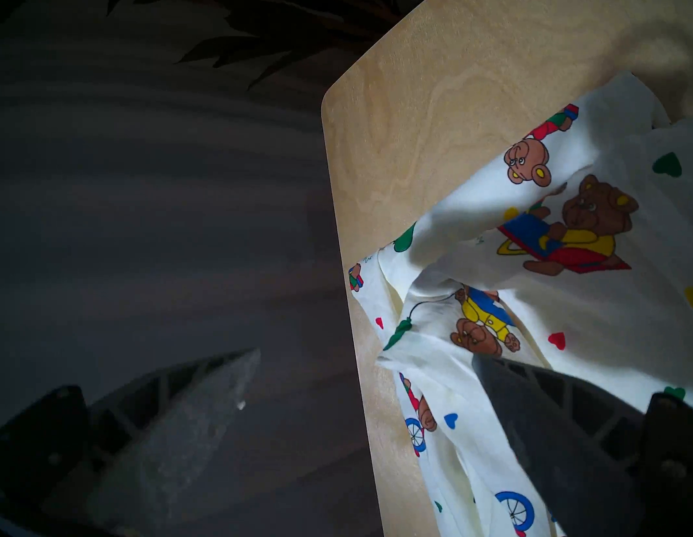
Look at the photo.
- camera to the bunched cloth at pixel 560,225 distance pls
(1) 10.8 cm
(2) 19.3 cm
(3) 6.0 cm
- (1) 10.8 cm
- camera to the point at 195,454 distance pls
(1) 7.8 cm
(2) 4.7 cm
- (1) 7.8 cm
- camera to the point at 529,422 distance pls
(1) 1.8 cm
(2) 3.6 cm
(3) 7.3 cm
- (3) 7.3 cm
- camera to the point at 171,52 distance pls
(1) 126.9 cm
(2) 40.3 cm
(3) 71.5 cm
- (3) 71.5 cm
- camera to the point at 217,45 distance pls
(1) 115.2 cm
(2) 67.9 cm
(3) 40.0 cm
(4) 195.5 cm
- (2) 67.9 cm
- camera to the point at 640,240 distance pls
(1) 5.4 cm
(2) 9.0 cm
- (2) 9.0 cm
